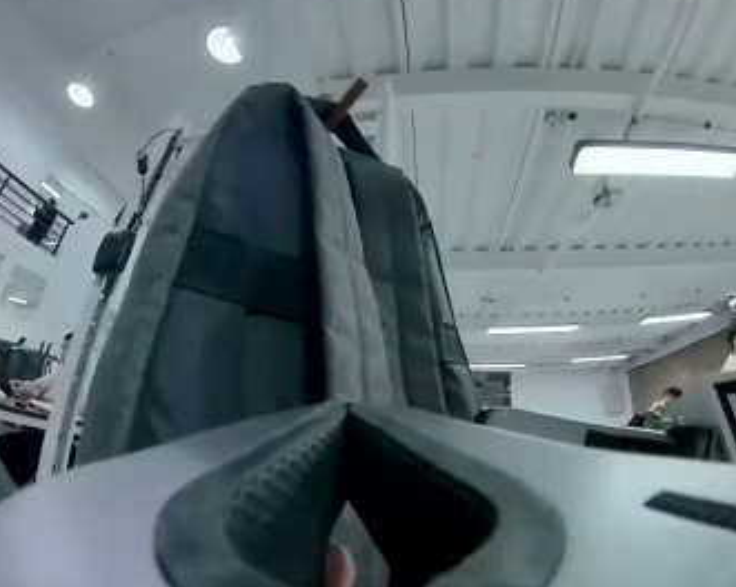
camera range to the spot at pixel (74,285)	356.1 cm
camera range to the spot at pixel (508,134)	181.3 cm
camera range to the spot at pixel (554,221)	260.5 cm
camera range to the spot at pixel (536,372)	490.5 cm
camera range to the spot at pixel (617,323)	424.3 cm
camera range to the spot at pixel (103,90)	202.0 cm
